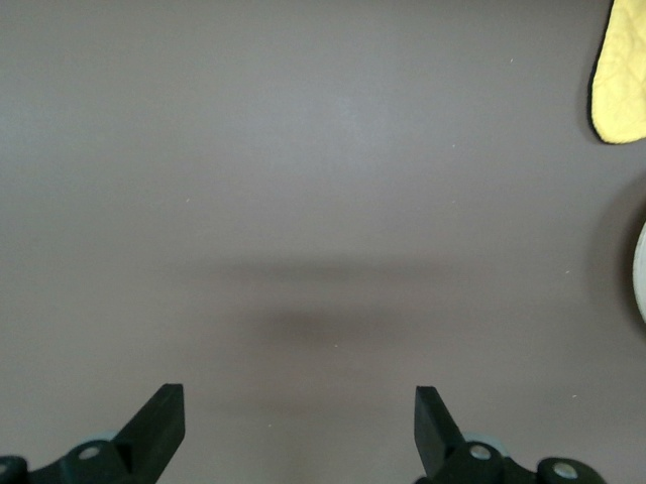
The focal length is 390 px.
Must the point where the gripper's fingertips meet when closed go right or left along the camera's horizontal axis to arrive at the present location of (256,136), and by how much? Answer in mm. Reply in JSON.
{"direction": "left", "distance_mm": 83}

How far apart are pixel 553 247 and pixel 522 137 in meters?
0.158

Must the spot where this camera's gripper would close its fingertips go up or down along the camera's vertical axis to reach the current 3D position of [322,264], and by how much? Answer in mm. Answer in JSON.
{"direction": "up", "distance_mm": 37}

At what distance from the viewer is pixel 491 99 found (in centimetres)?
51.1

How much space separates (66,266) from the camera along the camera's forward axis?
1.838 ft

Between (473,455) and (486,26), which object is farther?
(486,26)

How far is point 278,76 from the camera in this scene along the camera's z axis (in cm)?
51.3

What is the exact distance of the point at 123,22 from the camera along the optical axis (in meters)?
0.506

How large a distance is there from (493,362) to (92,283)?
594 millimetres

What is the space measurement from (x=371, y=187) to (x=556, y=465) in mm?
454

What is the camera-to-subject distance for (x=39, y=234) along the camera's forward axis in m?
0.554

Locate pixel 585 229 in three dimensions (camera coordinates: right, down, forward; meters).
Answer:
(0.359, -0.024, 0.535)

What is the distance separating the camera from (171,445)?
0.139m

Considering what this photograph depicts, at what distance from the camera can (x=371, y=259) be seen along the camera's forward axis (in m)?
0.547

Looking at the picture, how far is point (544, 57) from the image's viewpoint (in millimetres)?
502

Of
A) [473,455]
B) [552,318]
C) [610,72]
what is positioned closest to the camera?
[473,455]

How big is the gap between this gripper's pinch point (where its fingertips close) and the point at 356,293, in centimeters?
39.4

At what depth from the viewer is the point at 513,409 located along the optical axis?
57.9 cm

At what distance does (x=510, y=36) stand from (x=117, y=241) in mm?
597

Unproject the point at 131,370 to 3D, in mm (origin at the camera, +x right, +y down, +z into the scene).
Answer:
(-292, 186, 583)

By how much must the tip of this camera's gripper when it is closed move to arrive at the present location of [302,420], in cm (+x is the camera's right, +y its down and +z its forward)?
(-2.6, 20.2, 42.4)

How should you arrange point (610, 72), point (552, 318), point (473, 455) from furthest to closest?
1. point (552, 318)
2. point (610, 72)
3. point (473, 455)

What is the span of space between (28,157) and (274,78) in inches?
14.10

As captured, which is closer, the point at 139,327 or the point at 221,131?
the point at 221,131

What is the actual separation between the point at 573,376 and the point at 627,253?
19.2 centimetres

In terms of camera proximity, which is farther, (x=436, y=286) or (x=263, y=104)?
(x=436, y=286)

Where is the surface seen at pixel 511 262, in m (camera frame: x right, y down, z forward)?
(0.259, 0.023, 0.545)
